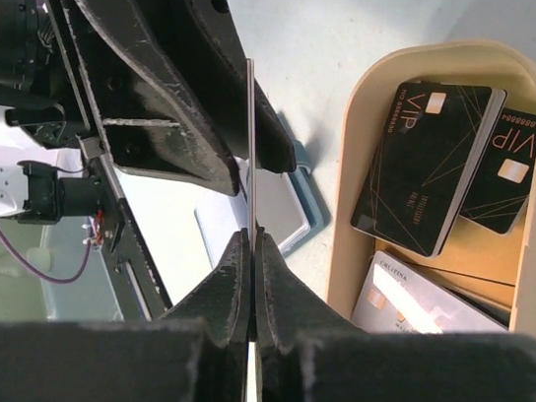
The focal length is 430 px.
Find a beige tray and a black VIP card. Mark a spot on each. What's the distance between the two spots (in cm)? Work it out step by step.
Beige tray: pixel (470, 62), depth ≈ 19.4 cm
Black VIP card: pixel (499, 191), depth ≈ 19.0 cm
Offset across the image ≈ 6.0 cm
Depth offset = 19.4 − 19.0 = 0.4 cm
Distance = √(offset across the image² + depth offset²) = √(6.0² + 0.4²) = 6.0 cm
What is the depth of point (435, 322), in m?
0.21
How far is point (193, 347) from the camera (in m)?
0.03
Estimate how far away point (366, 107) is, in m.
0.23
